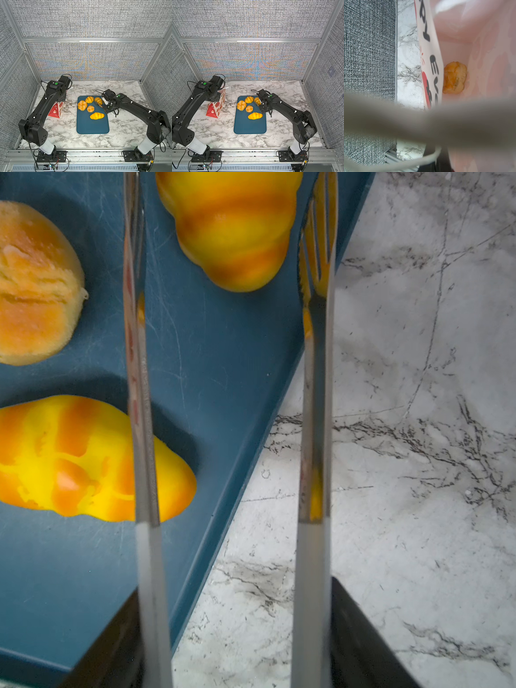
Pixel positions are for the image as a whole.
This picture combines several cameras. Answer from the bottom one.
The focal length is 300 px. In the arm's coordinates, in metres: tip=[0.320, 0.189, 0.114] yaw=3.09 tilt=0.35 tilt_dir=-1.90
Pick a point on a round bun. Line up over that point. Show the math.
Round bun: pixel (6, 282)
Where the gripper would land: (222, 495)
Offset right in the image ≈ -0.097 m
Offset up in the image ≈ 0.104 m
Image right, in the arm's axes = (cos(yaw), sin(yaw)) = (cos(3.09), sin(3.09)) = (-0.999, 0.052)
Image up, in the arm's axes = (-sin(yaw), cos(yaw)) = (-0.052, -0.999)
Move = offset right × image right + offset up × image up = -0.097 × (-0.999, 0.052) + 0.104 × (-0.052, -0.999) = (0.091, -0.109) m
Target = tip + move = (0.320, 0.189) + (0.091, -0.109) = (0.411, 0.080) m
Length of the move = √(0.091² + (-0.109)²) = 0.142 m
Already lined up (within 0.02 m)? 0.142 ≥ 0.02, so no
